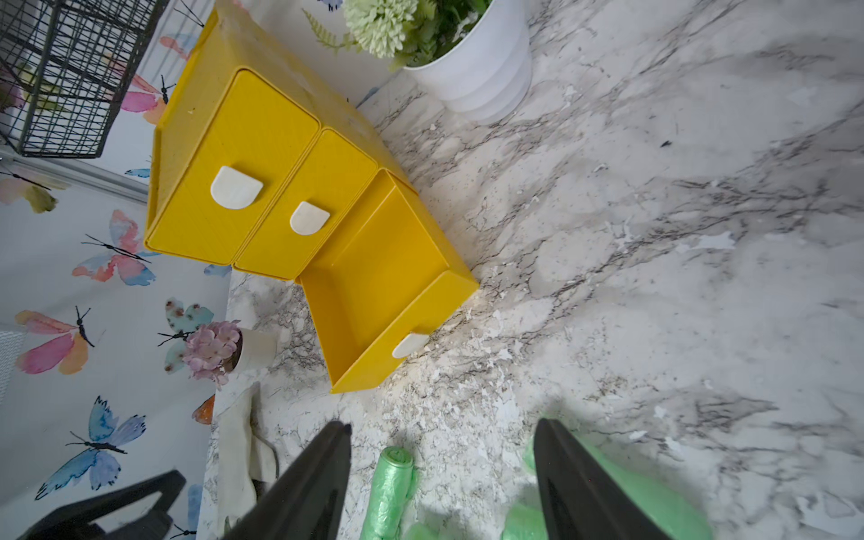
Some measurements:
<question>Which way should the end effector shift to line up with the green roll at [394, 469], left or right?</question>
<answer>left</answer>
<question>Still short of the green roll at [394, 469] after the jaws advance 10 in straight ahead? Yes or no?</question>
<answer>no</answer>
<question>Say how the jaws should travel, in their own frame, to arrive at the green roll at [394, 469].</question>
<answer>left 1.6 in, down 8.4 in, forward 4.8 in</answer>
